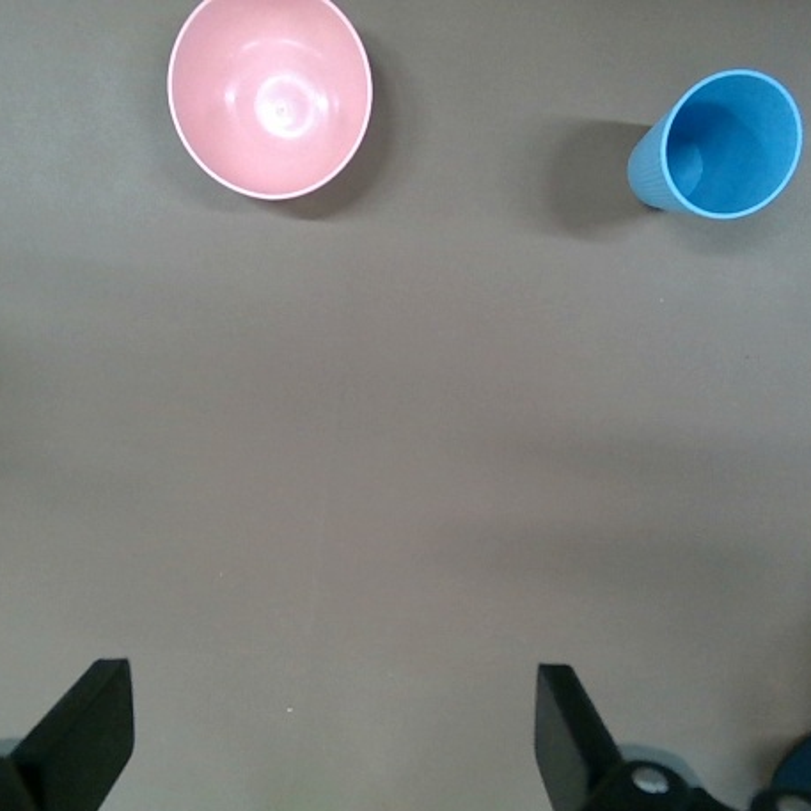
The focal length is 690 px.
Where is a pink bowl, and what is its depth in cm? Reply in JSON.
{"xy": [268, 75], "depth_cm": 48.3}
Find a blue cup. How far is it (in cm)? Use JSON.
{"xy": [719, 155], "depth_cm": 47.6}
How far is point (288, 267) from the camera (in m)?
0.53
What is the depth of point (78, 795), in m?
0.12
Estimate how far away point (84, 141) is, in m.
0.51
